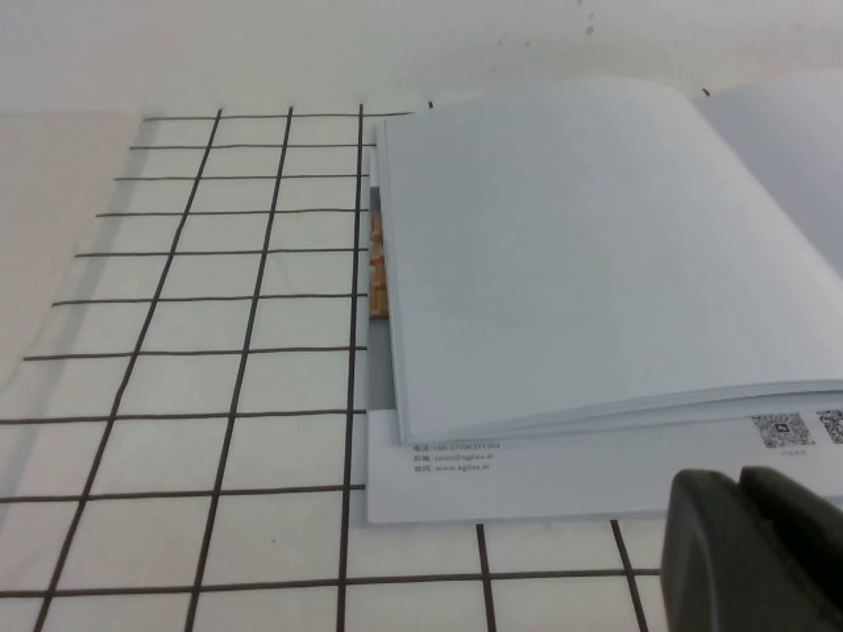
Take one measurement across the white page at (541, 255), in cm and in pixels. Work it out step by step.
True span: about 21.5 cm
Edges: (389, 274), (790, 224)
Span in pixels = sqrt((790 - 389)^2 + (274 - 224)^2) = 404 px
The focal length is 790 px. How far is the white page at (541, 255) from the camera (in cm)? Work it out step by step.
Distance from the camera = focal length * true span / span in pixels = 790 * 21.5 / 404 = 42.0 cm
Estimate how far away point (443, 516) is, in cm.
30.6
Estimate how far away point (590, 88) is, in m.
0.552
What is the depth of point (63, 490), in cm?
32.1
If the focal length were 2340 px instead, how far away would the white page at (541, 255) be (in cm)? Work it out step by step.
Distance from the camera = focal length * true span / span in pixels = 2340 * 21.5 / 404 = 124.5 cm
